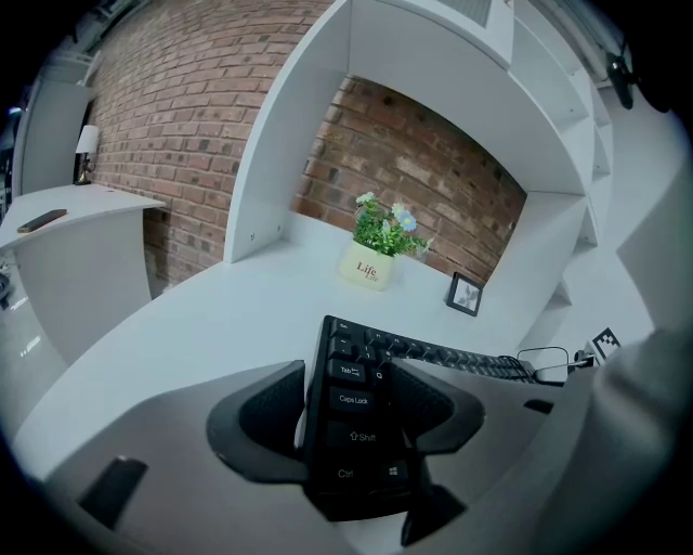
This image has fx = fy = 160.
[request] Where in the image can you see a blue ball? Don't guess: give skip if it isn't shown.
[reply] skip
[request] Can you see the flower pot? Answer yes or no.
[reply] Yes.
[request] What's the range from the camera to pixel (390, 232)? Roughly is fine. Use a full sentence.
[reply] The image puts pixel (390, 232) at a depth of 28 centimeters.
